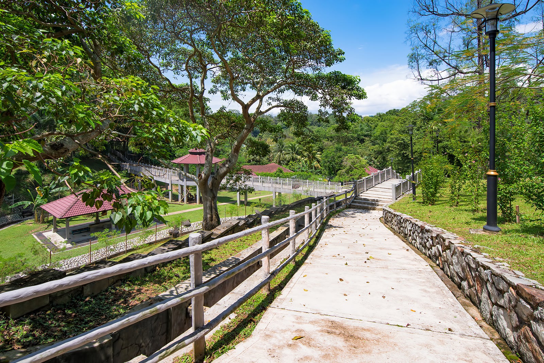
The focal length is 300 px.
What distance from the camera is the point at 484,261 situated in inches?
160

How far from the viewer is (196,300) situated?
277cm

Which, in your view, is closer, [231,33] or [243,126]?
[231,33]

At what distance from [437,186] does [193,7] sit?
40.3 ft

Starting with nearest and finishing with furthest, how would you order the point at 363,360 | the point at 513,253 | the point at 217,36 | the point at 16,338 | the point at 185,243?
the point at 363,360, the point at 16,338, the point at 513,253, the point at 185,243, the point at 217,36

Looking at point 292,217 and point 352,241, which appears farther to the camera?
point 352,241

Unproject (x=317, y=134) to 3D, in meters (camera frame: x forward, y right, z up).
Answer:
(57.19, 8.78, 8.97)

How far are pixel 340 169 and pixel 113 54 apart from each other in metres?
36.8

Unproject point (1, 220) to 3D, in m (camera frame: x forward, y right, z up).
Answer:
(26.61, -24.15, -3.51)

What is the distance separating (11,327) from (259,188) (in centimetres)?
3166

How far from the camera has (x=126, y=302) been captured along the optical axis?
4.87 m

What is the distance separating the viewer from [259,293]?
14.8 feet

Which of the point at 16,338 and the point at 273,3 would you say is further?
the point at 273,3

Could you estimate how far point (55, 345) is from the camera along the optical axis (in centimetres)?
163

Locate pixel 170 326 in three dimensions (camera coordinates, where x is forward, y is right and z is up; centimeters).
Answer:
(415, -141, -201)

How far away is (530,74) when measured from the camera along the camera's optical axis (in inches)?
361

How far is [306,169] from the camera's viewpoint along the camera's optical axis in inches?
1927

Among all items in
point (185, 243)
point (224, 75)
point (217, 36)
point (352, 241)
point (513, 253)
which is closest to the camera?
point (513, 253)

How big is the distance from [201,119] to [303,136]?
5675mm

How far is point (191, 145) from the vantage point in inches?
1178

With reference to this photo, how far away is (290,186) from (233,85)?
2085cm

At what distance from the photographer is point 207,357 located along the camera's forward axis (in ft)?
9.43

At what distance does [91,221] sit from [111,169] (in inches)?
972
